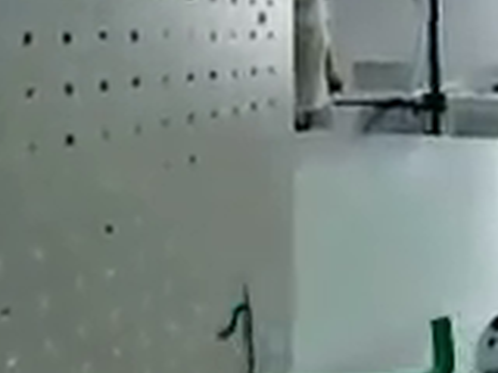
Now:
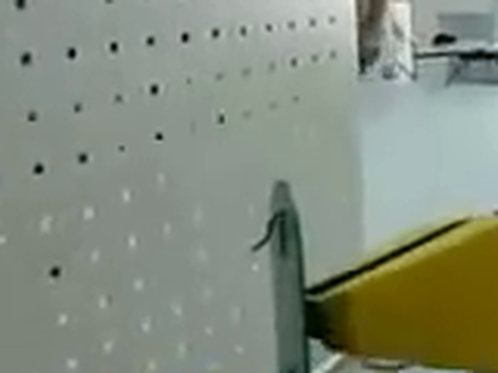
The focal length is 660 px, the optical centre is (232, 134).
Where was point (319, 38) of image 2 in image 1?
[258, 87]
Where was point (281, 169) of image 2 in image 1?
[219, 215]
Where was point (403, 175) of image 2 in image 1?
[322, 222]
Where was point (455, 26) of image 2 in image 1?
[373, 74]
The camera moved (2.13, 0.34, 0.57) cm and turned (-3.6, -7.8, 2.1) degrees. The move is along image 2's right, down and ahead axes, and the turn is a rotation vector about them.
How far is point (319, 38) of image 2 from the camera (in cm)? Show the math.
In image 1: (258, 87)
Lens distortion: small
With the camera's turn undone = (258, 87) rotated by (3.6, 7.8, -2.1) degrees = (347, 41)
Shift in x = 347 - 319 = 28 px
Pixels from centre = 347 - 232 = 115 px
Depth = (focal length * move right - pixels from centre * move ahead) / shift = (660 * 2.13 - 115 * 0.57) / 28 = (1405.8 - 65.55) / 28 = 1340.25 / 28 = 47.9 cm
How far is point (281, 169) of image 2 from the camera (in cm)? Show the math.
In image 1: (219, 215)
Lens distortion: small
With the camera's turn undone = (219, 215) rotated by (3.6, 7.8, -2.1) degrees = (311, 172)
Shift in x = 311 - 281 = 30 px
Pixels from centre = 311 - 232 = 79 px
Depth = (focal length * move right - pixels from centre * move ahead) / shift = (660 * 2.13 - 79 * 0.57) / 30 = (1405.8 - 45.03) / 30 = 1360.77 / 30 = 45.4 cm
